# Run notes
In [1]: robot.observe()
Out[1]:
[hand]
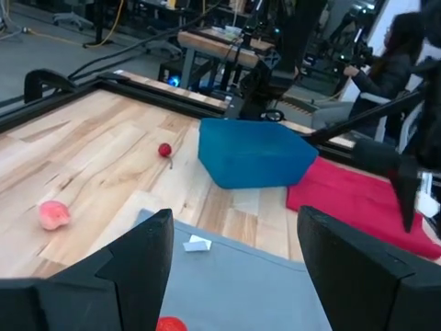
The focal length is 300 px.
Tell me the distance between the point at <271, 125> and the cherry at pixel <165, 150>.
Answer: 0.222m or so.
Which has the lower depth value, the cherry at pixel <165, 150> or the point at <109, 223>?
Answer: Closer: the point at <109, 223>
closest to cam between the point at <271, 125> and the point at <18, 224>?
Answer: The point at <18, 224> sits closer.
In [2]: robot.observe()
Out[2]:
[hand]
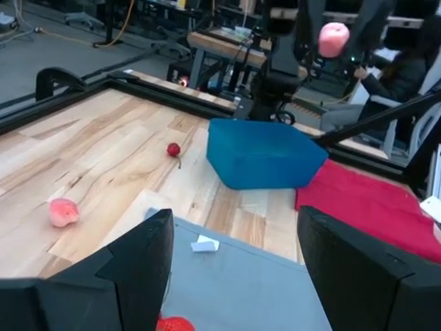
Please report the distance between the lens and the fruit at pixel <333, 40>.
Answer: The camera is 0.307m from the fruit at pixel <333, 40>.
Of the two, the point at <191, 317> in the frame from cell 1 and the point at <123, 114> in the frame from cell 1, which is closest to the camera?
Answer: The point at <191, 317> in the frame from cell 1, it seems.
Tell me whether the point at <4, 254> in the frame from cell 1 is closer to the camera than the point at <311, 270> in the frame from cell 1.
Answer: nope
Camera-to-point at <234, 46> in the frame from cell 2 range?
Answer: Its depth is about 1.890m.
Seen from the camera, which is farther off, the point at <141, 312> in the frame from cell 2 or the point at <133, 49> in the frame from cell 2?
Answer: The point at <133, 49> in the frame from cell 2.
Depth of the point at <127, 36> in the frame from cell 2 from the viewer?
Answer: Depth: 4.354m.
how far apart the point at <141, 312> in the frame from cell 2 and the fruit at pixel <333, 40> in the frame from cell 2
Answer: I get 0.316m.
